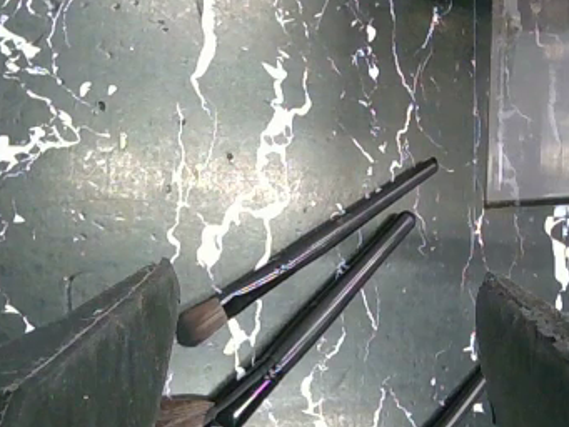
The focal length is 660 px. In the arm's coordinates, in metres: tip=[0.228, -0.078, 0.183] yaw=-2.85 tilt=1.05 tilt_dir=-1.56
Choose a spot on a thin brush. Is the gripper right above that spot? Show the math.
Thin brush: pixel (211, 314)
Going straight down, the gripper lands at: (166, 275)
Error right in the picture ≈ 0.020 m
Error up in the picture ≈ -0.017 m
Picture right, in the arm's axes = (cos(yaw), sin(yaw)) = (cos(-2.85), sin(-2.85)) = (-0.958, -0.287)
Picture up, in the arm's axes = (-sin(yaw), cos(yaw)) = (0.287, -0.958)
Move = error right × picture right + error up × picture up = 0.020 × (-0.958, -0.287) + (-0.017) × (0.287, -0.958) = (-0.024, 0.011) m
New position = tip + move = (0.228, -0.078) + (-0.024, 0.011) = (0.204, -0.067) m
Length of the move = √((-0.024)² + 0.011²) = 0.026 m
Lined up (within 0.02 m)? 0.026 ≥ 0.02, so no
